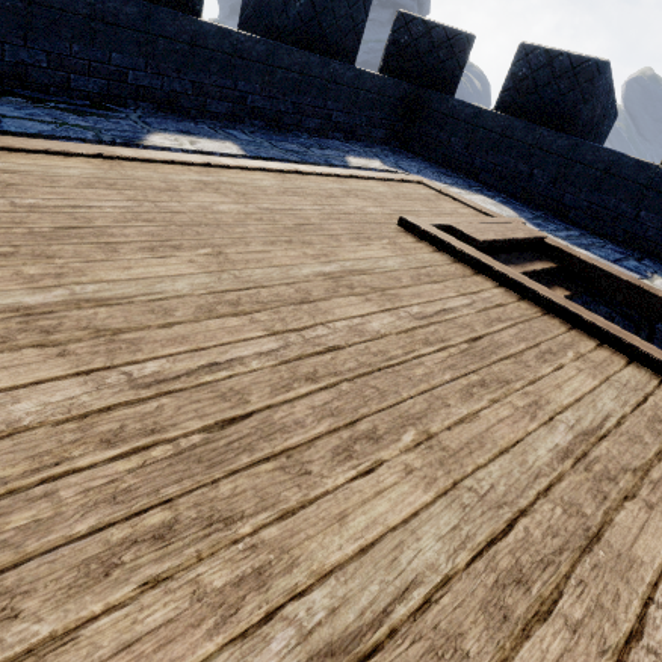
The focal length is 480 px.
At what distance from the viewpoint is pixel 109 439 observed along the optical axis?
138 cm

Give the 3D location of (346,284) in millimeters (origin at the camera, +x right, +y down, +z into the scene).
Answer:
(91, -269, 2718)

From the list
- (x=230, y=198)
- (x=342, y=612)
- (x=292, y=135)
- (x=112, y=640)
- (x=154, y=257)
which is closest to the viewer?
(x=112, y=640)

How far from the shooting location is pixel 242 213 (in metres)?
3.24

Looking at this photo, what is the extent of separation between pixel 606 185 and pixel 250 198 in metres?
4.90

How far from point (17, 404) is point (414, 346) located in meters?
1.59

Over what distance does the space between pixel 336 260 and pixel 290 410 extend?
1486mm

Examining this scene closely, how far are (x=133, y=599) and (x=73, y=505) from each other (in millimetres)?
283

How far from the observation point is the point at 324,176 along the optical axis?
485 centimetres

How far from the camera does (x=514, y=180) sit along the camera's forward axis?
6.89 metres

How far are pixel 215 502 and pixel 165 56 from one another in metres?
5.31

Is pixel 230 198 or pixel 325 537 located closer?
pixel 325 537

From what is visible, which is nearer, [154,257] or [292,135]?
[154,257]

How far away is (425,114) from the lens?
305 inches

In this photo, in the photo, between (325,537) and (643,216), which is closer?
(325,537)

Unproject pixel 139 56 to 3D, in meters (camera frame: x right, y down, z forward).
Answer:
(-2.00, -2.89, 4.93)

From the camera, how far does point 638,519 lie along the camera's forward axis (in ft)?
5.62

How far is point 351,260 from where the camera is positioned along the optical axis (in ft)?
10.0

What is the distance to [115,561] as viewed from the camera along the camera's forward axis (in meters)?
1.11

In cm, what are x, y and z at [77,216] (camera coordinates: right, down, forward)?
(-132, -60, 251)

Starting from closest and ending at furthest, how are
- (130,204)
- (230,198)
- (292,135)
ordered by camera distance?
(130,204)
(230,198)
(292,135)

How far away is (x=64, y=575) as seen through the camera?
1059 millimetres

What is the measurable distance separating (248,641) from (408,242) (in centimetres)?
309
